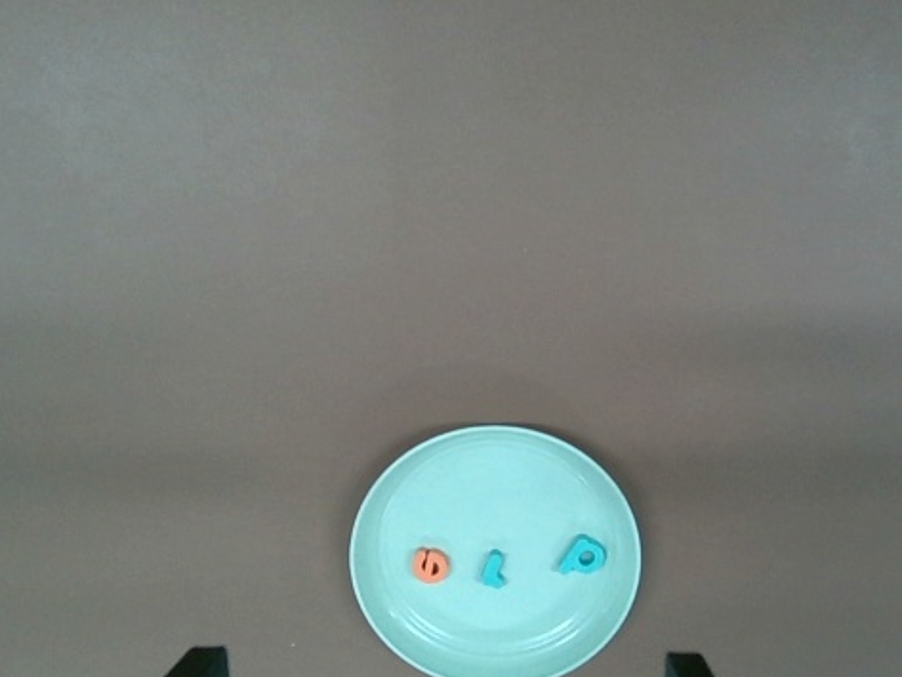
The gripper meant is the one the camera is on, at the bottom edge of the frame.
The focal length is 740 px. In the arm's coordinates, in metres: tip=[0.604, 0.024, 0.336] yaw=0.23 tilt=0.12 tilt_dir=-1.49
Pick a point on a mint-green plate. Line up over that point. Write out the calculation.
Mint-green plate: pixel (512, 491)
Going straight down, the gripper lands at: (490, 370)
Offset right in the image ≈ 0.014 m
Offset up in the image ≈ -0.084 m
Image right, in the arm's axes = (cos(yaw), sin(yaw)) = (cos(0.23), sin(0.23)) = (0.974, 0.228)
Image up, in the arm's axes = (-sin(yaw), cos(yaw)) = (-0.228, 0.974)
Move = offset right × image right + offset up × image up = 0.014 × (0.974, 0.228) + (-0.084) × (-0.228, 0.974) = (0.033, -0.079) m
Target = tip + move = (0.604, 0.024) + (0.033, -0.079) = (0.637, -0.055) m
Length of the move = √(0.033² + (-0.079)²) = 0.086 m
Lined up before the move (within 0.02 m)? 0.086 ≥ 0.02, so no
